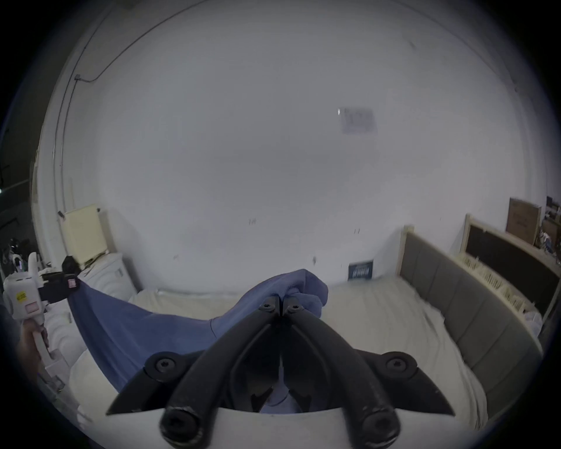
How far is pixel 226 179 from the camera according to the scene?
899mm

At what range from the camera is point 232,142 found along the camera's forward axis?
84.2cm

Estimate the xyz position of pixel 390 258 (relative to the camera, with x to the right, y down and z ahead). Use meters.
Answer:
(0.750, 0.234, 0.956)

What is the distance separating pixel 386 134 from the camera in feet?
2.493

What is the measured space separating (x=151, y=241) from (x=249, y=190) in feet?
3.029

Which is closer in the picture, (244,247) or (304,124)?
(304,124)

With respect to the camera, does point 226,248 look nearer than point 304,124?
No

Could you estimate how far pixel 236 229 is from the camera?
38.28 inches

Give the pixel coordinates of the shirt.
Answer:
(136, 321)

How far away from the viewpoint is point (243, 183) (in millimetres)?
901

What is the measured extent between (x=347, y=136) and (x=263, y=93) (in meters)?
0.538

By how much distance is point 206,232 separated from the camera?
0.992 m

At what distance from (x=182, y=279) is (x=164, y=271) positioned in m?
0.190

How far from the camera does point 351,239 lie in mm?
948

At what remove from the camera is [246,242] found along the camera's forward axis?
0.989 meters

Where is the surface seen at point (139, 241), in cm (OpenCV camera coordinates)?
(-119.0, 14.4, 106.6)

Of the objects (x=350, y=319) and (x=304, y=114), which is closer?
(x=350, y=319)

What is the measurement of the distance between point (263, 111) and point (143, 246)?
135.2 cm
